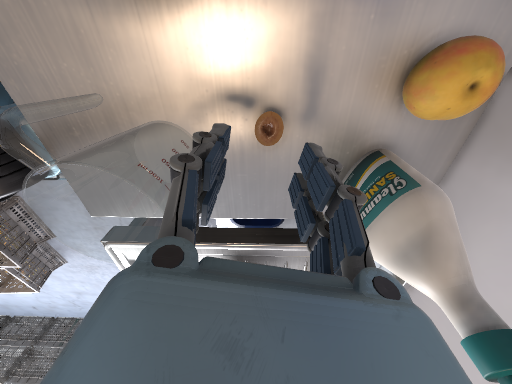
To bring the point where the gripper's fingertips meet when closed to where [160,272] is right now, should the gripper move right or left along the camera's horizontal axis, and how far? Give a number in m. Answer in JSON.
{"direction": "left", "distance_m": 0.027}

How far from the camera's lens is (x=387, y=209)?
20.4cm

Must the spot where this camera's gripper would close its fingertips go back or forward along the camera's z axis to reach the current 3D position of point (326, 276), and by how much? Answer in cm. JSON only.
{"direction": "back", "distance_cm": 8.9}

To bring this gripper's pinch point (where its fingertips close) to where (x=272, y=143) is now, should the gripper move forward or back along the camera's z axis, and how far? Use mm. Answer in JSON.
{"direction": "forward", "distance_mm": 108}

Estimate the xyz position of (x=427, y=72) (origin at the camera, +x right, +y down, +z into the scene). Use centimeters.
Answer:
(16.0, -11.2, 18.1)

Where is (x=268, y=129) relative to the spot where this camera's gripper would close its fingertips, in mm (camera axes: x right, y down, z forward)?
(11, -65, 101)

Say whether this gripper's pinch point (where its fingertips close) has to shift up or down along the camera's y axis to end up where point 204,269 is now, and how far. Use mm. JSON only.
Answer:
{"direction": "down", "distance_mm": 36}

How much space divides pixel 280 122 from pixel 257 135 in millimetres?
33

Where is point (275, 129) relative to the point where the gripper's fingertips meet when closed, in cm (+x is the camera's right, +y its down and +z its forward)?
(2.0, -6.4, 9.7)

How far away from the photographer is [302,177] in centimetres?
16.1

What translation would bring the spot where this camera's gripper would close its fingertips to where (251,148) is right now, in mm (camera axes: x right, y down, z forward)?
(-11, -47, 130)

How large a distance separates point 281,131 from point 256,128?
0.032 meters

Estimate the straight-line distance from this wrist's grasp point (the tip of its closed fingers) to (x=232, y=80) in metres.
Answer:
0.147

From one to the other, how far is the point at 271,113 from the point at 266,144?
39mm

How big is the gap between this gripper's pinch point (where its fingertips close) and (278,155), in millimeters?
143

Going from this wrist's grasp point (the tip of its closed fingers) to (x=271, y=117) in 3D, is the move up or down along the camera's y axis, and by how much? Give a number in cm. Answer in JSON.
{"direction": "up", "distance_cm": 7.6}

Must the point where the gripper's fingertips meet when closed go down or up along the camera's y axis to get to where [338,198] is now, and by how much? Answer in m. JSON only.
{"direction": "down", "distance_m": 0.019}

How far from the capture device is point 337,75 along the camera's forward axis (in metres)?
0.223

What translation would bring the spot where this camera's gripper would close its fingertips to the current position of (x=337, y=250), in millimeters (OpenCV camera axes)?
(31, 41, -63)

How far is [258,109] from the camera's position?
0.812ft
